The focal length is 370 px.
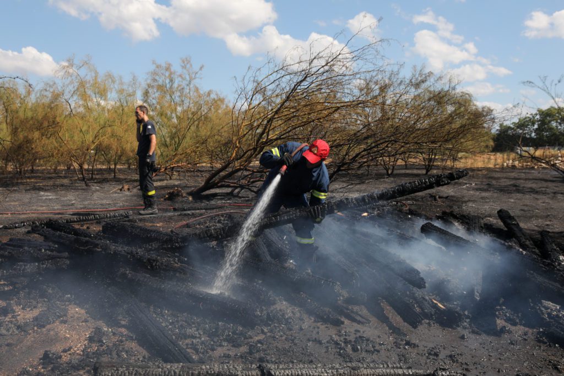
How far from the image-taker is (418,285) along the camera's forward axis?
144 inches

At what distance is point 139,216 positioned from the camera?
6.80 metres

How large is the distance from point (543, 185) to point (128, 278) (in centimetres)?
1430

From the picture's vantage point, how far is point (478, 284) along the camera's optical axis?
4.12 meters

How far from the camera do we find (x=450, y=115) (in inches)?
300

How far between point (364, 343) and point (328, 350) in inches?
12.9

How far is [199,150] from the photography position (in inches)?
395

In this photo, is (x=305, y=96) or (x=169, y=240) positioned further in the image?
(x=305, y=96)

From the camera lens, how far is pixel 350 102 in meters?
6.91

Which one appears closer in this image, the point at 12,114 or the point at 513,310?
the point at 513,310

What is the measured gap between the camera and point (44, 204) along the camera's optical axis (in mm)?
8383

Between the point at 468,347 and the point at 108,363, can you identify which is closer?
the point at 108,363

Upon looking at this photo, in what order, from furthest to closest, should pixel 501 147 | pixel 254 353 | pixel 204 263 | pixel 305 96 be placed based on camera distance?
pixel 501 147 > pixel 305 96 > pixel 204 263 > pixel 254 353

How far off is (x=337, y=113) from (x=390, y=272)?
4.04m

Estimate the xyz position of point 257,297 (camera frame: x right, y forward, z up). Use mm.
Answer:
(-229, 3488, -1017)

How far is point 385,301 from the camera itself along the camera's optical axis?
371 cm

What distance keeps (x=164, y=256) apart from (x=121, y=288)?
70 centimetres

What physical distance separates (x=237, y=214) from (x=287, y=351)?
402 cm

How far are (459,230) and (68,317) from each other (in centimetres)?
528

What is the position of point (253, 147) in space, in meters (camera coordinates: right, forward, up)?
(-0.62, 8.11, 0.88)

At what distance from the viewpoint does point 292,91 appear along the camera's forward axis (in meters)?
7.06

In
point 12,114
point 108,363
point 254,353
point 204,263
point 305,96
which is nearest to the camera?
point 108,363

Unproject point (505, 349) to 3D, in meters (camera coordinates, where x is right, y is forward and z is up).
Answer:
(1.82, 3.04, -1.31)
